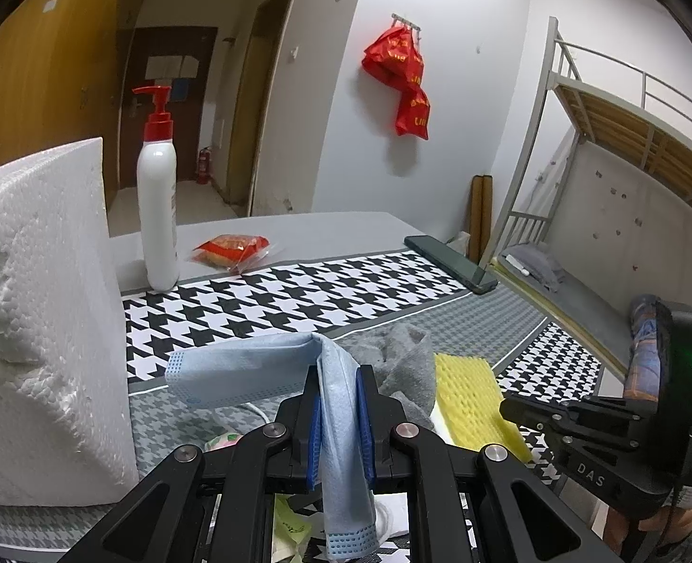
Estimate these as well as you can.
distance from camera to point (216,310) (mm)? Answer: Roughly 252 millimeters from the viewpoint.
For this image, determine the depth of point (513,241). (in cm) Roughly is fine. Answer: Around 150 centimeters.
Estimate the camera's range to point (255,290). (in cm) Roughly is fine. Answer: It's about 29 centimeters away.
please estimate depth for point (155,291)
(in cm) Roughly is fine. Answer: Point (155,291) sits about 25 centimeters away.
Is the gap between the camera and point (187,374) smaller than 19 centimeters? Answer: yes
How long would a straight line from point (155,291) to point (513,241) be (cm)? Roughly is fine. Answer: They're about 174 centimeters apart.
